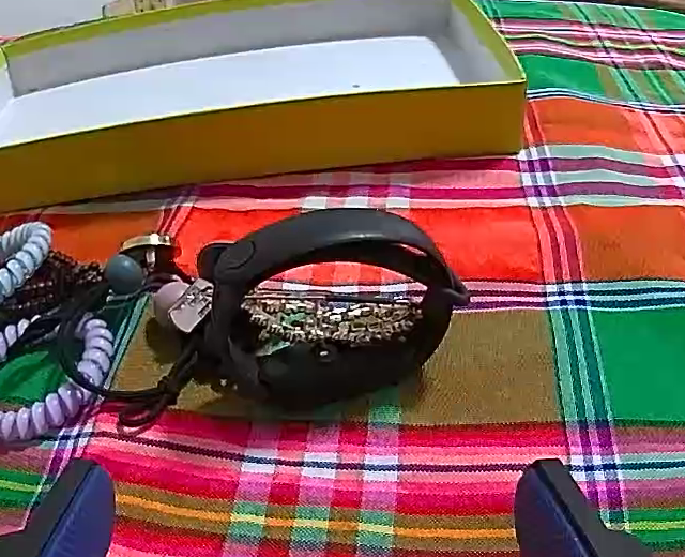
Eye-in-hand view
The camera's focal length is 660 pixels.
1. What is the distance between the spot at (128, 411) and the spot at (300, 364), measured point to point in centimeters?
roughly 5.0 cm
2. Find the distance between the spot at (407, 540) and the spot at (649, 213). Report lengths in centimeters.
roughly 15.2 cm
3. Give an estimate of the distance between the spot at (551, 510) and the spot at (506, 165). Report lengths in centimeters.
roughly 18.1 cm
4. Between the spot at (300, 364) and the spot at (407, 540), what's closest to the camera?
the spot at (407, 540)
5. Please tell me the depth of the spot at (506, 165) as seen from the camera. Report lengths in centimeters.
roughly 25.6 cm
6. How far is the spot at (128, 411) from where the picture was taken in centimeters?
roughly 17.4 cm
